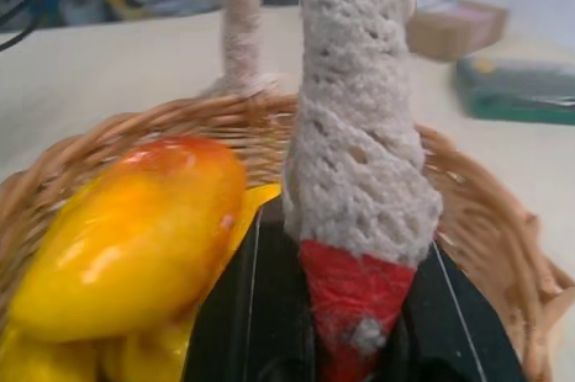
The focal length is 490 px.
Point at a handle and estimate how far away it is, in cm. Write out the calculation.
Location: (353, 122)
Edges: (285, 171), (422, 171)
Size in the image = 422 - 285 = 137 px
True size ~ 1.8 cm
Depth = focal length * true size / size in the image = 490 * 1.8 / 137 = 6.4 cm
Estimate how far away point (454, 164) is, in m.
0.239
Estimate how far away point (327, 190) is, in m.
0.061
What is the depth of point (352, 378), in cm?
6.3
